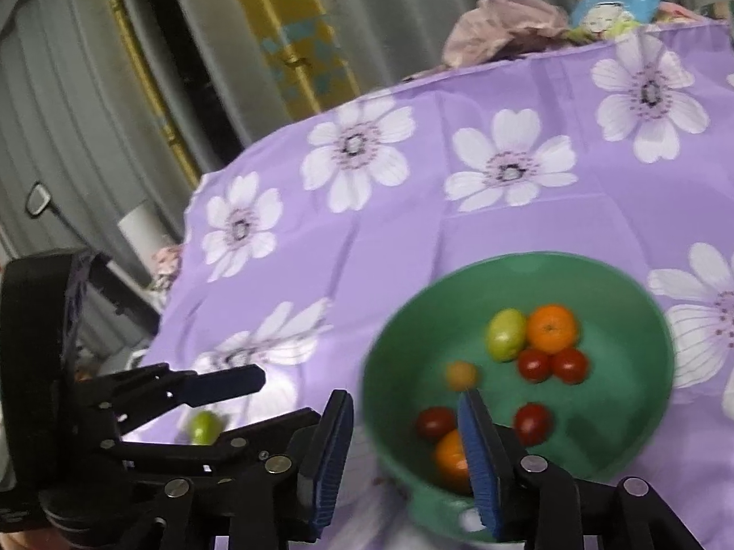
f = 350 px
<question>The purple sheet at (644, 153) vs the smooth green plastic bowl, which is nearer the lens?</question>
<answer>Should be the smooth green plastic bowl.</answer>
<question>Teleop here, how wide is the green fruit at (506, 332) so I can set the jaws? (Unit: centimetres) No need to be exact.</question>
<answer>3 centimeters</answer>
